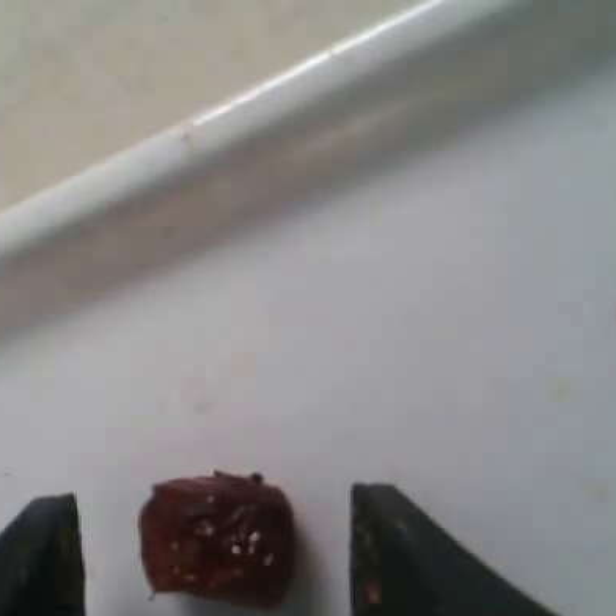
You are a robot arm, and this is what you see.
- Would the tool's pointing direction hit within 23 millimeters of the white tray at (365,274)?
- No.
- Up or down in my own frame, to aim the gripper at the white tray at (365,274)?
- Up.
